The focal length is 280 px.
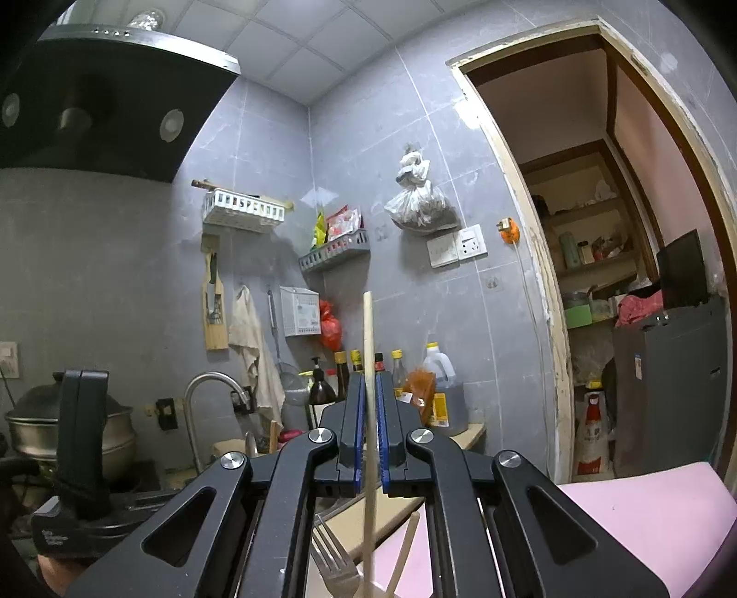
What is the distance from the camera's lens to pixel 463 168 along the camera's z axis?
2.439 feet

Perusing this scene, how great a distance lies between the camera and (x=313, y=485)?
0.066m

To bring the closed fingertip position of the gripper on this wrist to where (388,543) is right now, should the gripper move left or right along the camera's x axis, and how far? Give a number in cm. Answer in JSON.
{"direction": "right", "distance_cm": 2.8}

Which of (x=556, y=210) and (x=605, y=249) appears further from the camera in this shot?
(x=556, y=210)

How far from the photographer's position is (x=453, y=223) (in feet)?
2.459

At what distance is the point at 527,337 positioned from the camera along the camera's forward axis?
0.638m

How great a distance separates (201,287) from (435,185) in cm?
76.0

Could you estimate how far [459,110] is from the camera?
2.432 ft

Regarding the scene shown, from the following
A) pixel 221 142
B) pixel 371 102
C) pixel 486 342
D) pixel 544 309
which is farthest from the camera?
pixel 371 102

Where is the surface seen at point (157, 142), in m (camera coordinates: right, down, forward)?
(-0.541, -0.429, 0.493)

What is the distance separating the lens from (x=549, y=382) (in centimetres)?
59.3

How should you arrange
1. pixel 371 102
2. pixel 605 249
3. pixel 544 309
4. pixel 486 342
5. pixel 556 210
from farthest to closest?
pixel 556 210 > pixel 605 249 > pixel 371 102 > pixel 486 342 > pixel 544 309

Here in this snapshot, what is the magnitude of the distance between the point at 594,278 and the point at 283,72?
2184 millimetres

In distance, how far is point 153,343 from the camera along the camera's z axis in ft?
1.880

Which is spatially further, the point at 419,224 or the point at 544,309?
the point at 419,224

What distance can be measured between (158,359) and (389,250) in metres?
0.763

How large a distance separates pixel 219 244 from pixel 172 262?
171mm

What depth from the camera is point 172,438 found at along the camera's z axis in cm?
54.4

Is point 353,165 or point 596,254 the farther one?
point 596,254

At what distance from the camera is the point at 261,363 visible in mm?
748

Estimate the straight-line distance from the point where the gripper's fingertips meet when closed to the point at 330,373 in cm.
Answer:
80.2

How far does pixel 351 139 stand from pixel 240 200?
581mm

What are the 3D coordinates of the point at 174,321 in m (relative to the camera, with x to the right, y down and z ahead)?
(-0.509, 0.040, 0.633)

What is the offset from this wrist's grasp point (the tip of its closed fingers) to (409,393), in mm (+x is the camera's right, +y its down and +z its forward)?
(114, 190, 578)

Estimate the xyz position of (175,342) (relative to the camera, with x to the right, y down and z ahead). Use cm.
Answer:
(-50.1, 9.3, 62.2)

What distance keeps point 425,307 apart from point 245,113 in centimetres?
108.4

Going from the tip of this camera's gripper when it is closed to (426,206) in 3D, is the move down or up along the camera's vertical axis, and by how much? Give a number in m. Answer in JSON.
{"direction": "up", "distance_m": 0.310}
